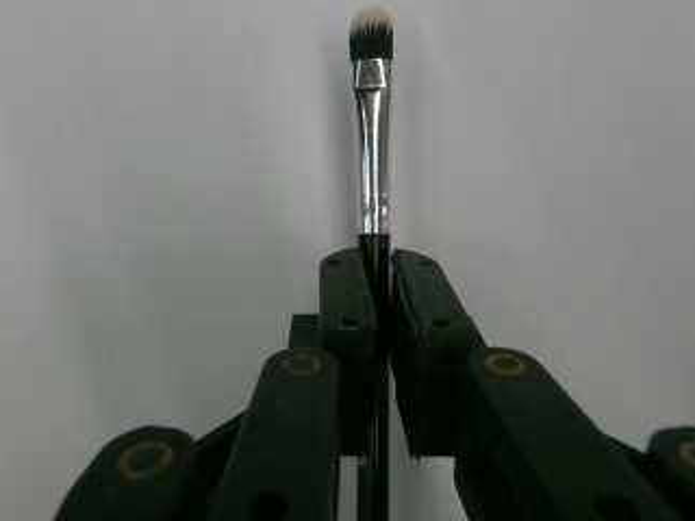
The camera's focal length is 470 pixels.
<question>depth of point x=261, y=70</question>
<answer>13 centimeters.</answer>
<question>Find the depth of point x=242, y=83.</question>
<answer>13 centimeters.</answer>
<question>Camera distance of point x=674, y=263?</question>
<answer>13 centimeters.</answer>
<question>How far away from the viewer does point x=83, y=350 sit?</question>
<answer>12 centimeters.</answer>
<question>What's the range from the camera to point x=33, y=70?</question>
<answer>12 centimeters.</answer>
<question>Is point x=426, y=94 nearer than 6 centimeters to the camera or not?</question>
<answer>No.</answer>
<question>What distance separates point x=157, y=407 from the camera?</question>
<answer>12 centimeters.</answer>
